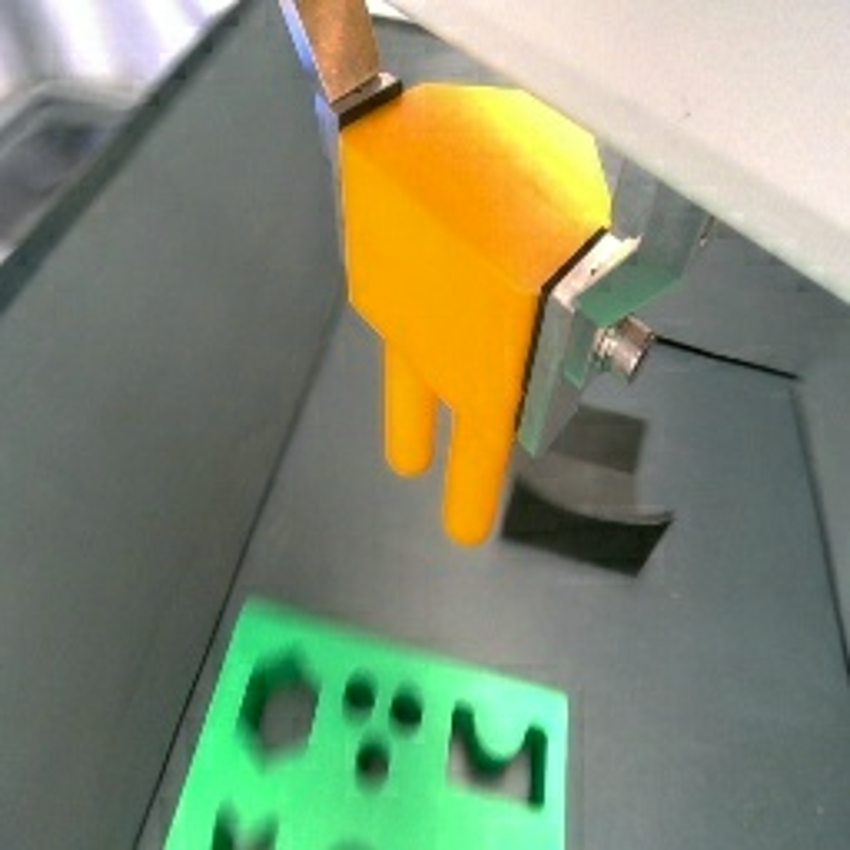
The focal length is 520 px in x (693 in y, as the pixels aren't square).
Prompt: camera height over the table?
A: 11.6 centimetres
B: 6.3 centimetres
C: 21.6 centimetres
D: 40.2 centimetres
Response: D

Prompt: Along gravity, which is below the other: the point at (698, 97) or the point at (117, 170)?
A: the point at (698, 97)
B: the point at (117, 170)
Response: B

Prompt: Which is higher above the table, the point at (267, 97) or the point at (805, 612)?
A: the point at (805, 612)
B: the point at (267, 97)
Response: B

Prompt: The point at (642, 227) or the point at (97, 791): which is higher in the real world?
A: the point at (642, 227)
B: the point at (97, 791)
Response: A

